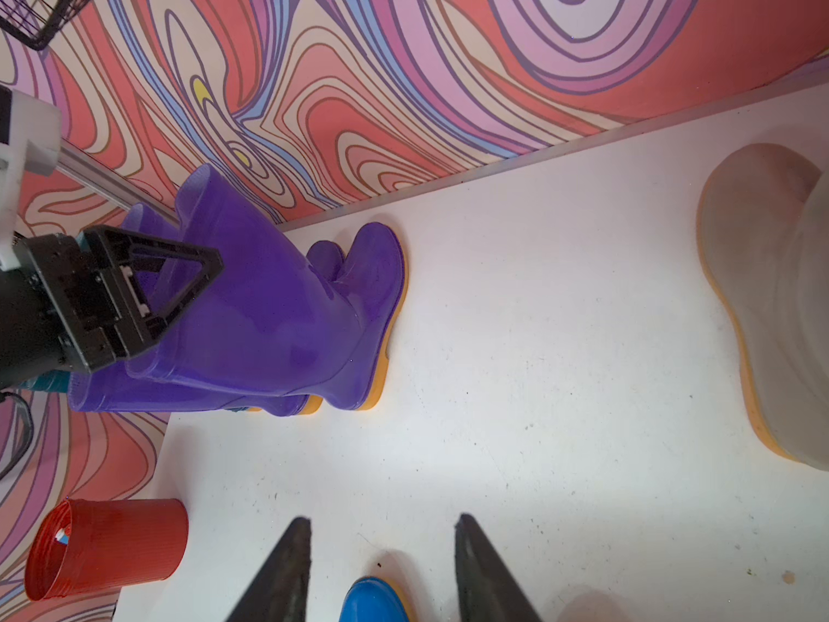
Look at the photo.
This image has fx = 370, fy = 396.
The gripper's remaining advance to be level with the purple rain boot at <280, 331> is twenty-three centimetres.
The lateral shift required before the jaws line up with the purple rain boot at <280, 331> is nine centimetres to the left.
